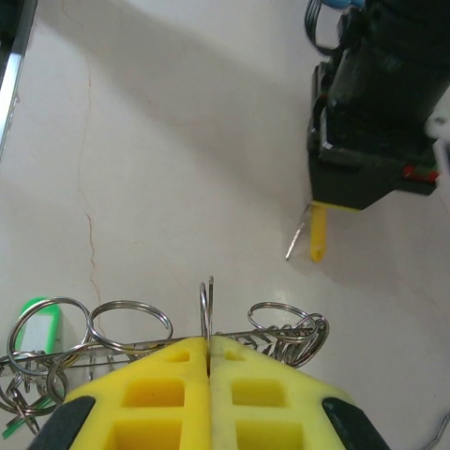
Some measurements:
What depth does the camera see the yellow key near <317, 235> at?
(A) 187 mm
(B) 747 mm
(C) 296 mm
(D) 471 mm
(C)
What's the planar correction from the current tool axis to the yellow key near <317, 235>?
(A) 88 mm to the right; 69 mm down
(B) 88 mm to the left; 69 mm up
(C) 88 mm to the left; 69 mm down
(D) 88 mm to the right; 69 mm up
(A)
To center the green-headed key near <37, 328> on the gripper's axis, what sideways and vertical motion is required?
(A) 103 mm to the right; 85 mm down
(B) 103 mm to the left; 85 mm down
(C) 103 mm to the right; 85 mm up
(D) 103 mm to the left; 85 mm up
(B)
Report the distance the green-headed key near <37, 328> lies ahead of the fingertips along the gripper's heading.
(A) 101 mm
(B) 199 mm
(A)
